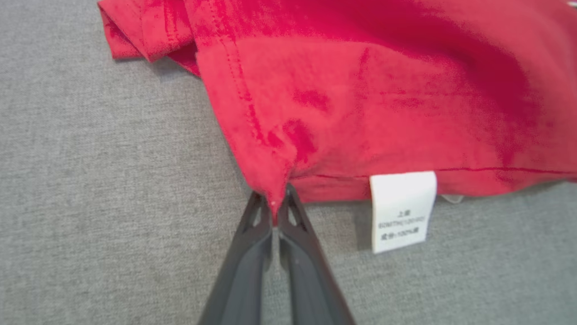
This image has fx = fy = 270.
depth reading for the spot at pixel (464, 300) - 12.8 cm
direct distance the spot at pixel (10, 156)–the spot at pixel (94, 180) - 4.7 cm
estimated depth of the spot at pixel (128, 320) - 11.0 cm
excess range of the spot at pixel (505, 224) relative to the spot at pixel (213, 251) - 2.1 cm
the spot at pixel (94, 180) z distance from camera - 12.4 cm
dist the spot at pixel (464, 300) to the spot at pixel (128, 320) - 14.7 cm
